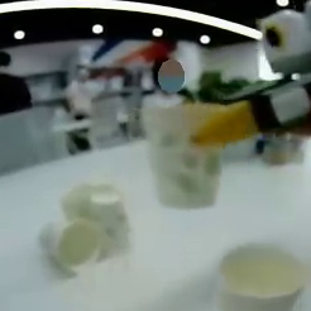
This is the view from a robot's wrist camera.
- How far from pixel <45, 1> is pixel <128, 52> in meters?
- 2.74 metres
- Now find how far pixel <293, 106> is from pixel <132, 40>. [meters]
- 6.23 metres
- please estimate depth for pixel <306, 39>
[meters]
- 0.20 metres
